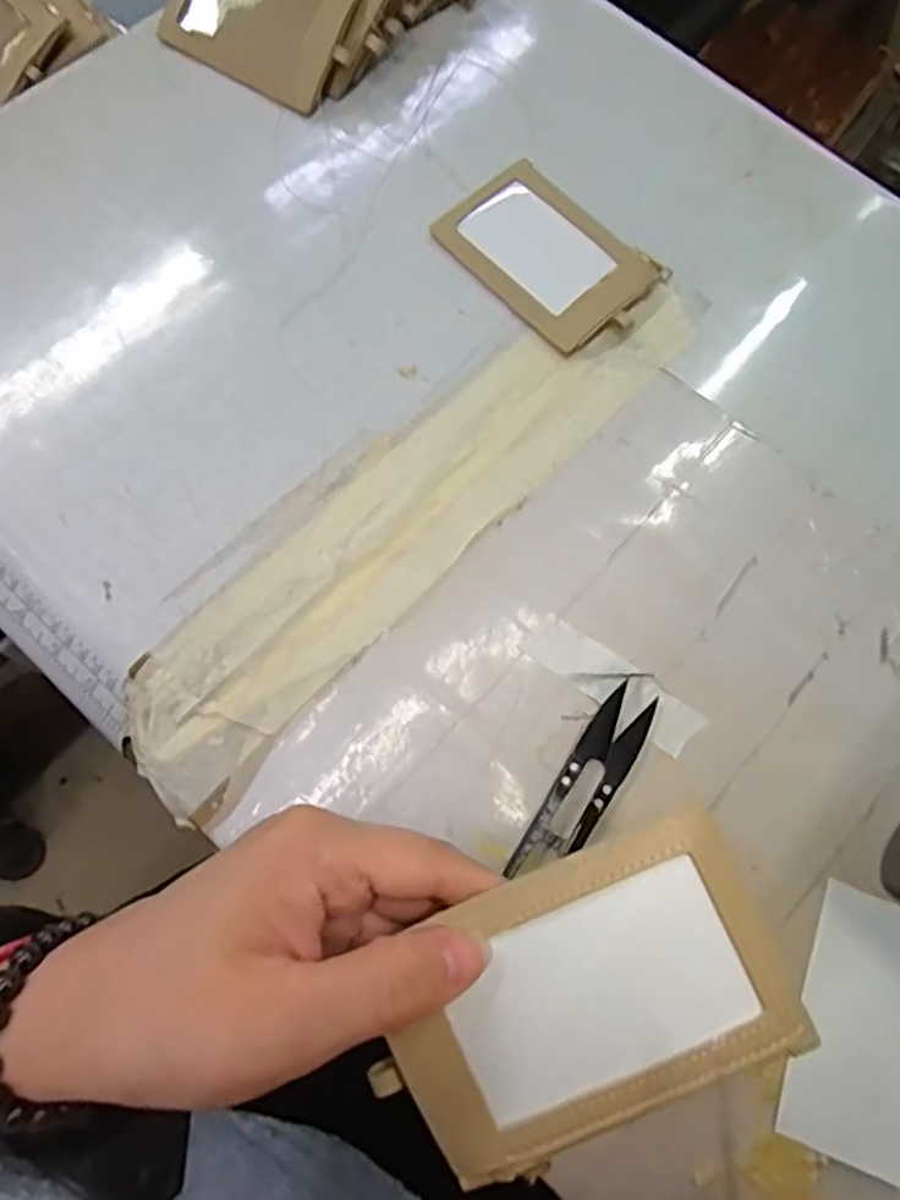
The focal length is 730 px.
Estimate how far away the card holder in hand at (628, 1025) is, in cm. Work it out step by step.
Opposite edges: (400, 1082), (760, 914)
True size ~ 11.2 cm
Size in pixels = sqrt((760 - 400)**2 + (1082 - 914)**2) = 397 px
Distance = focal length * true size / size in pixels = 730 * 11.2 / 397 = 20.6 cm
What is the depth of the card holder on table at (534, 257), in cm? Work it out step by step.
Opposite edges: (475, 191), (624, 325)
True size ~ 11.0 cm
Size in pixels = sqrt((624 - 475)**2 + (325 - 191)**2) = 200 px
Distance = focal length * true size / size in pixels = 730 * 11.0 / 200 = 40.1 cm
